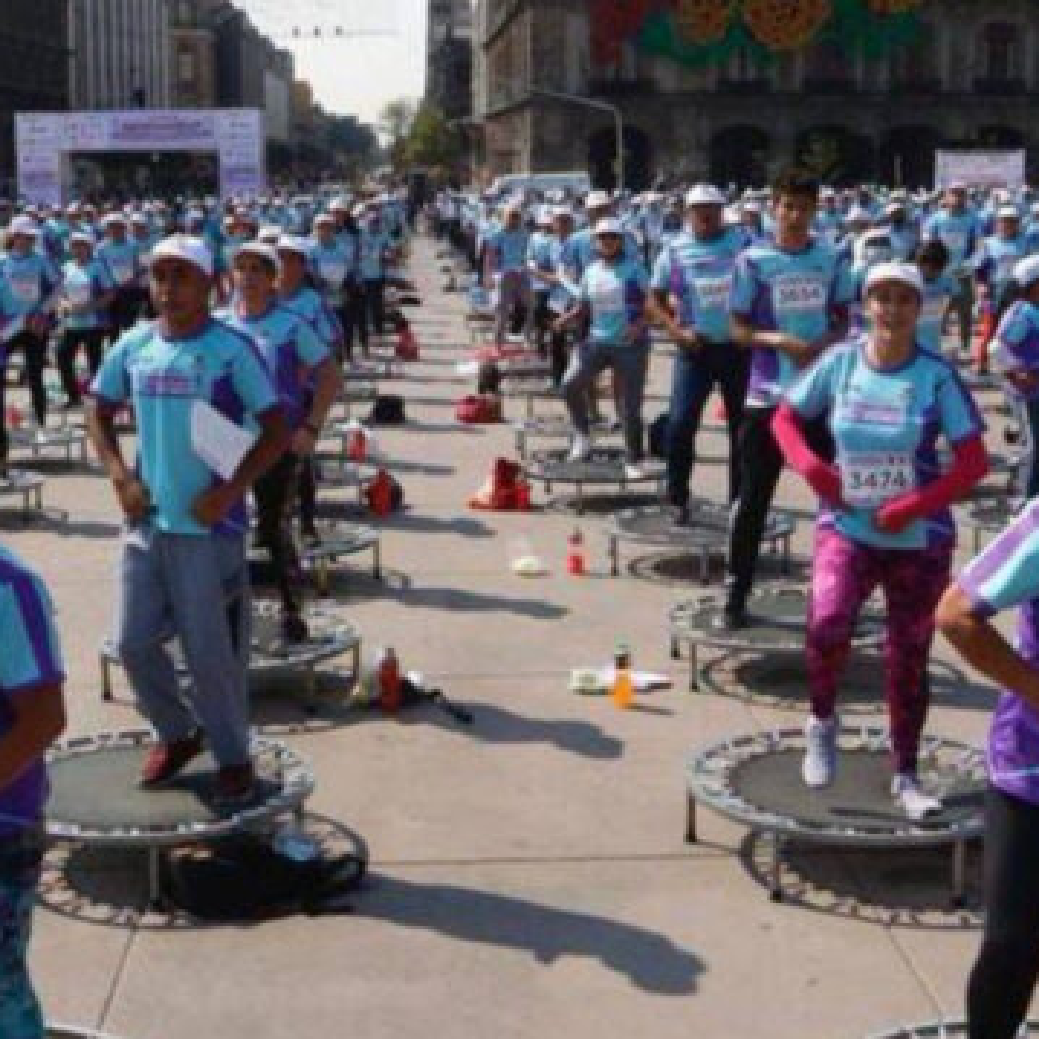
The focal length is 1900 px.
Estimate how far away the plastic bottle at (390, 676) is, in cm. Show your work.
Endpoints: (388, 647), (390, 713)
Real size ≈ 31.9 cm
Size in pixels = √((390 − 388)² + (713 − 647)²) = 66 px
Distance = focal length × real size ÷ size in pixels = 1900 × 31.9 ÷ 66 = 918.3 cm
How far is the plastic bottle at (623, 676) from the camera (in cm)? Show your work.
Endpoints: (622, 644), (621, 709)
Real size ≈ 31.3 cm
Size in pixels = √((622 − 621)² + (709 − 644)²) = 65 px
Distance = focal length × real size ÷ size in pixels = 1900 × 31.3 ÷ 65 = 914.9 cm
